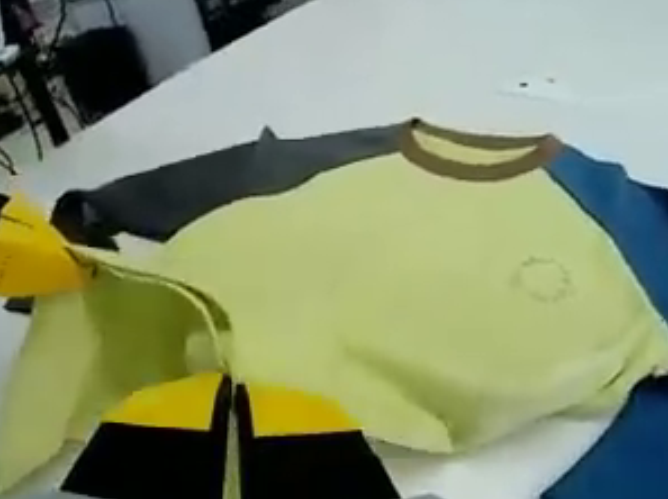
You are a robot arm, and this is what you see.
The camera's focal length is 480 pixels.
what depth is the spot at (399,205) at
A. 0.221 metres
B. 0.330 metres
B
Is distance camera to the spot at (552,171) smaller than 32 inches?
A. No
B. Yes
B
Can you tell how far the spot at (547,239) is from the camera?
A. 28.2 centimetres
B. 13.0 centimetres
A
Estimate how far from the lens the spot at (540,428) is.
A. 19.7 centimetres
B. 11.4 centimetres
A
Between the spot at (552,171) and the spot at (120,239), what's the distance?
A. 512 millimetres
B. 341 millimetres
B
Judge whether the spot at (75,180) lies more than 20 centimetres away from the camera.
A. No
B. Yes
B
